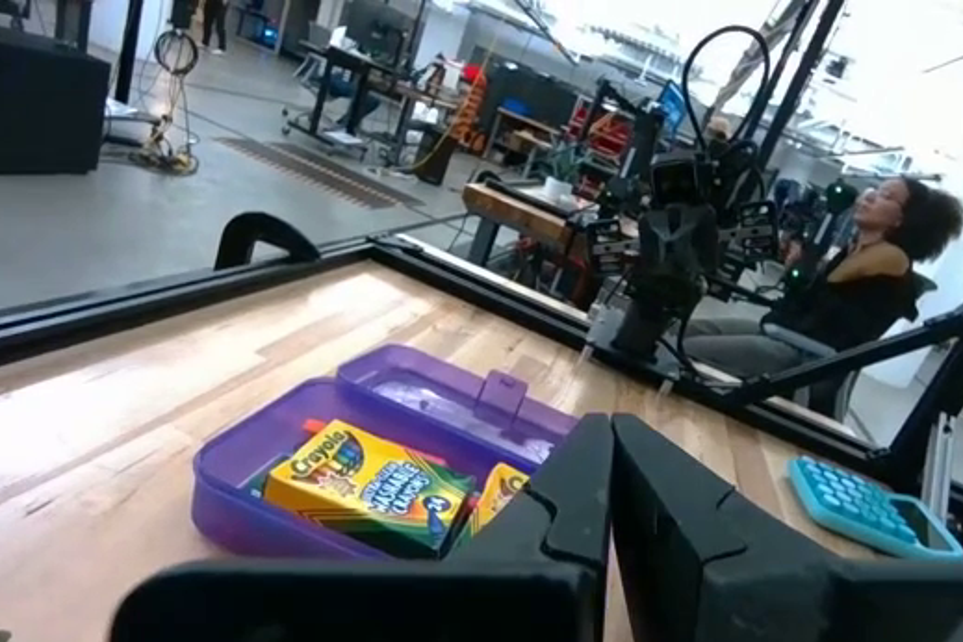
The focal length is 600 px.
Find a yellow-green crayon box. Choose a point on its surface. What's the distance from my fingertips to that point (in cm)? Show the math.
Where the fingertips would meet: at (619, 443), depth ≈ 11.0 cm
Yellow-green crayon box: at (357, 483), depth ≈ 33.3 cm
Forward = object depth − fingertip depth = 33.3 − 11.0 = 22.3 cm
Right of the fingertips ≈ -12.5 cm
Down from the fingertips ≈ 6.1 cm
Distance = √(forward² + right² + down²) = √(22.3² + (-12.5)² + 6.1²) = 26.3 cm
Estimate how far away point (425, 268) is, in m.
0.792
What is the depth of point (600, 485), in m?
0.076
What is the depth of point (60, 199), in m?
2.666
